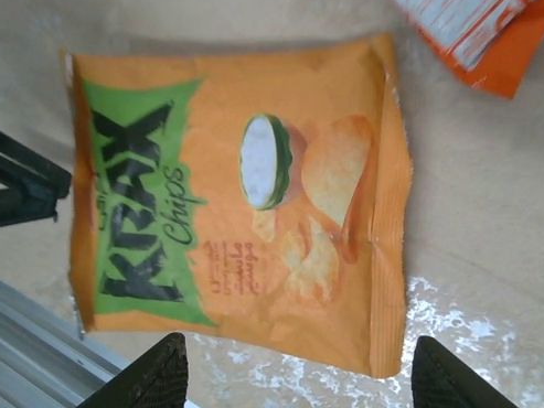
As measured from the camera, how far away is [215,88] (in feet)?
0.67

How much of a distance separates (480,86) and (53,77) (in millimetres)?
252

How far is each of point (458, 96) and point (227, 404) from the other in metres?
0.21

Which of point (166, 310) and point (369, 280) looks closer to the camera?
point (369, 280)

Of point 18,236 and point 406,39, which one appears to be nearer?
point 406,39

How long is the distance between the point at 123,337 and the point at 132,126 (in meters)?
0.15

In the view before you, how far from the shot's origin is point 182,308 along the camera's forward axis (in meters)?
0.23

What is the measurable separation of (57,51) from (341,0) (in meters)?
0.18

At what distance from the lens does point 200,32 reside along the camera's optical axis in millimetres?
236

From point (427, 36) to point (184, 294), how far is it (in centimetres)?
16.4

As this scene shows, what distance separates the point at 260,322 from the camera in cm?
21.6

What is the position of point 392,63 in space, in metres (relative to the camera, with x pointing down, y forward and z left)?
(-0.061, 0.185, -0.052)

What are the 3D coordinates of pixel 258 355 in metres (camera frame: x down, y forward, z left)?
(0.085, 0.244, 0.007)

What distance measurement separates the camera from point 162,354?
84 mm

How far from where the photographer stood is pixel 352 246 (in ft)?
0.64

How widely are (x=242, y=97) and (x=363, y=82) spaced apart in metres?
0.06

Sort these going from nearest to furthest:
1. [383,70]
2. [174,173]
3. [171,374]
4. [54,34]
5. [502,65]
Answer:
1. [171,374]
2. [502,65]
3. [383,70]
4. [174,173]
5. [54,34]

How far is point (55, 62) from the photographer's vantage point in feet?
0.92

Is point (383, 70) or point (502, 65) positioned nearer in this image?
point (502, 65)

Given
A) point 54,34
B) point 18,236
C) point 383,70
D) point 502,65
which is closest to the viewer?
point 502,65

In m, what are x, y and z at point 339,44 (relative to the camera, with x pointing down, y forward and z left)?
(-0.072, 0.195, -0.030)

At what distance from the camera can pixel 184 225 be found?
0.21 meters

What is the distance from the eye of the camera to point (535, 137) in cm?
17.5
